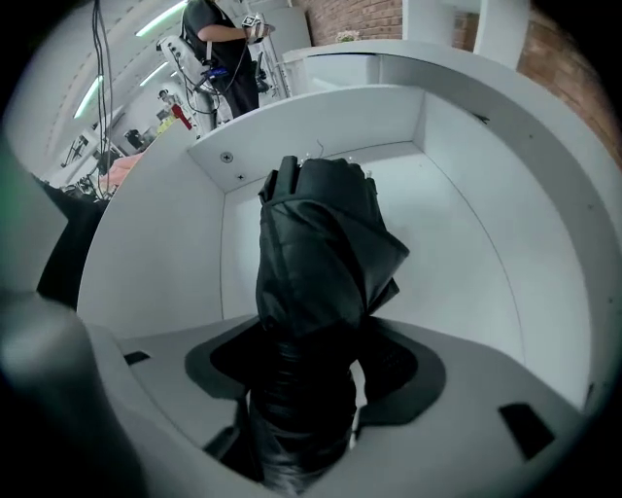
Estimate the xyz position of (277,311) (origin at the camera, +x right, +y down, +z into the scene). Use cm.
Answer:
(-2.0, 3.6, 7.8)

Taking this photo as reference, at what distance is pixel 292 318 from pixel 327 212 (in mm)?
62

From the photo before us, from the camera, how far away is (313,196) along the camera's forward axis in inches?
3.20

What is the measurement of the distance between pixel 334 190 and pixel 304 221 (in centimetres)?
2.6

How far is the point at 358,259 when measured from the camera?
0.084 m

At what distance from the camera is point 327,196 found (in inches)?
3.22

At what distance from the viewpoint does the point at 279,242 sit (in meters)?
0.083

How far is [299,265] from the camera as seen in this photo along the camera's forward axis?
0.259 feet

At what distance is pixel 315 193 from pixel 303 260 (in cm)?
3.9

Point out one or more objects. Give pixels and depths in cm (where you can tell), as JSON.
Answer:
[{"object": "folded black umbrella", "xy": [326, 243], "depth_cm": 8.0}, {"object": "open drawer", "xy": [373, 118]}]

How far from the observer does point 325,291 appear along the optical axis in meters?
0.078

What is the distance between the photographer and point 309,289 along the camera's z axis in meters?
0.078

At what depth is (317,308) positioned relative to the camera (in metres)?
0.077

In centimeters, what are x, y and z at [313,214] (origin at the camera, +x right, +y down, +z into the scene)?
(0.0, -1.9, 8.1)
